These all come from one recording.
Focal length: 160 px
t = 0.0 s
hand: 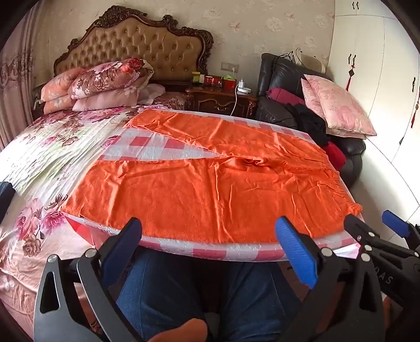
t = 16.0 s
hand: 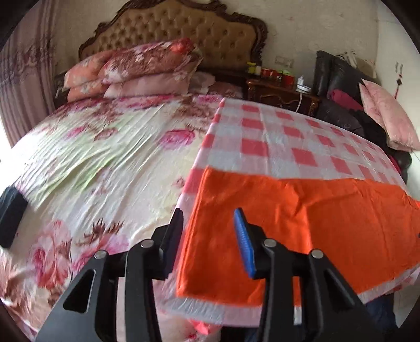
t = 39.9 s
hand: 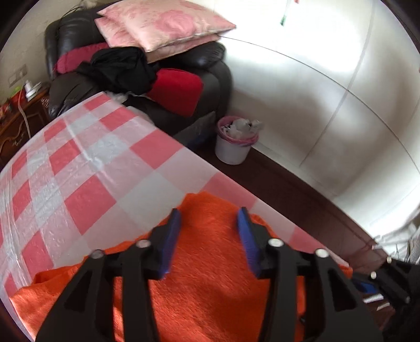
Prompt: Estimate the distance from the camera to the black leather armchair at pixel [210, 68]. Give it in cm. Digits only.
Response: 69.3

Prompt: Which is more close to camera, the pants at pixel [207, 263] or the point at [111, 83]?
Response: pants at pixel [207, 263]

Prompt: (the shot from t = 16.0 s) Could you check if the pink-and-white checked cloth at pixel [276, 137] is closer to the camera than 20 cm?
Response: no

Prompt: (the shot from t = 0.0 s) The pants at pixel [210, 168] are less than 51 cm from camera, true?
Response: yes

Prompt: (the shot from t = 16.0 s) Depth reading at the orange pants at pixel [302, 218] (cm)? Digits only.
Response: 19.2

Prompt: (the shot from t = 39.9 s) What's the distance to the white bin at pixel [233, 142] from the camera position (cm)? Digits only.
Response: 81.2

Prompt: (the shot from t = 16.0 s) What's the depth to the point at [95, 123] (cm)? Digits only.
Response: 65.8

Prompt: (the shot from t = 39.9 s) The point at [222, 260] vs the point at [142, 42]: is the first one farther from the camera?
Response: no

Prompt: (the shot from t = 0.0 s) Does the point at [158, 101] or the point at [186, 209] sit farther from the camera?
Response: point at [158, 101]

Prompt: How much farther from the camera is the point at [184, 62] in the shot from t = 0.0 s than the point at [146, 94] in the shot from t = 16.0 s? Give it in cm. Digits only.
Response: 35.1

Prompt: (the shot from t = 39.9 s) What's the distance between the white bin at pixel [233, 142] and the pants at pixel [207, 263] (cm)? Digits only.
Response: 76.3

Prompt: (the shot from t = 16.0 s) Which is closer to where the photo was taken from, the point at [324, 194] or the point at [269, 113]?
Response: point at [324, 194]

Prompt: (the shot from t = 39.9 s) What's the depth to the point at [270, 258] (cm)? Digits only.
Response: 6.4

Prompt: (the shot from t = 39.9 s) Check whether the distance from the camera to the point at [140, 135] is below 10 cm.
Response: no

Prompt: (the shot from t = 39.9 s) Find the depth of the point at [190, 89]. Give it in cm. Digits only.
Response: 51.0

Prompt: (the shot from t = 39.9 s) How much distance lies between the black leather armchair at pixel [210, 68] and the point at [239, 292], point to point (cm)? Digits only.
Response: 85.6

